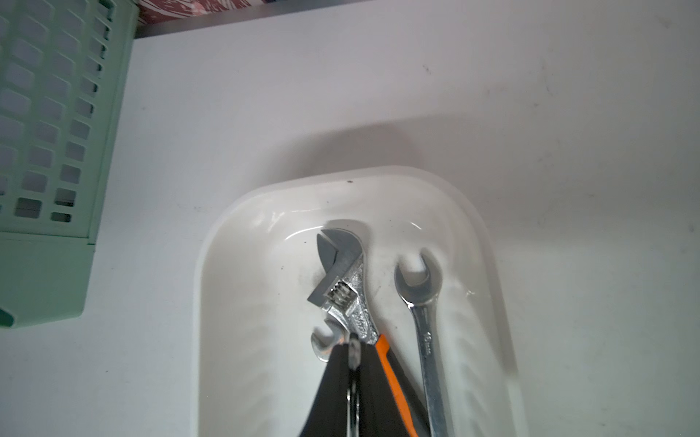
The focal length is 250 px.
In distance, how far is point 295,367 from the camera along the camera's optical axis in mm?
186

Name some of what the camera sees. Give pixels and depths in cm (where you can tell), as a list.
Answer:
- adjustable wrench (346, 288): 17.8 cm
- box (241, 322)
- combination wrench (426, 333): 16.7 cm

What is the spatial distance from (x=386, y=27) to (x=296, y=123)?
0.12 meters

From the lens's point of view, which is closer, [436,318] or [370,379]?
[370,379]

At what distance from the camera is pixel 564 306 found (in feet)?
0.54

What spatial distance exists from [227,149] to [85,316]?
19.3 centimetres

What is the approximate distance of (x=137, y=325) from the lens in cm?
21.5

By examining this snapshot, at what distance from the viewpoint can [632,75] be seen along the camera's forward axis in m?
0.18

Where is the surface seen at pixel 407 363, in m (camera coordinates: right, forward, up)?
(0.041, 0.172, -0.096)

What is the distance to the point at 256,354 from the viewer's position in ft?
0.59

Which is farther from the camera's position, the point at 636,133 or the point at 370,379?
the point at 636,133

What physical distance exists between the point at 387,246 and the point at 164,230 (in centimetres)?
20.3

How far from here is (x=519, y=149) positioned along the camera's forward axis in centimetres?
18.6

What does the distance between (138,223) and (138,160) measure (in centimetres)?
6.0

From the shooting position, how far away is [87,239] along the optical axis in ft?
0.72

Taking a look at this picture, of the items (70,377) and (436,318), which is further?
(70,377)

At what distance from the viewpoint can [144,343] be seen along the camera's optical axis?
21.1 cm

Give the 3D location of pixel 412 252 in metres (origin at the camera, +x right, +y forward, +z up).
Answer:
(0.047, 0.182, -0.024)
